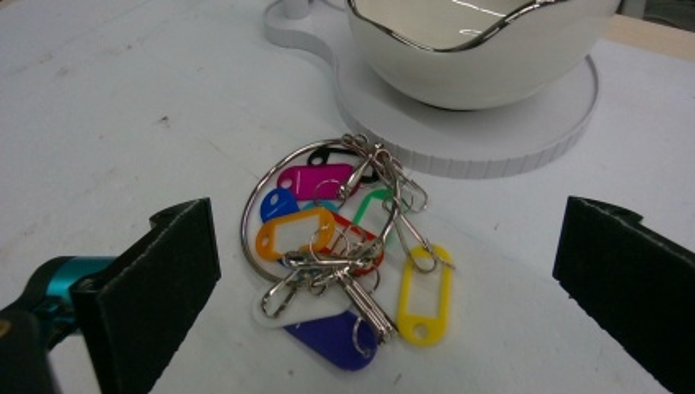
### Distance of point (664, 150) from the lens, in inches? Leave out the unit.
7.9

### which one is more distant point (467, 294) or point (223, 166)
point (223, 166)

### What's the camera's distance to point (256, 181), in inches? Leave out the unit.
8.3

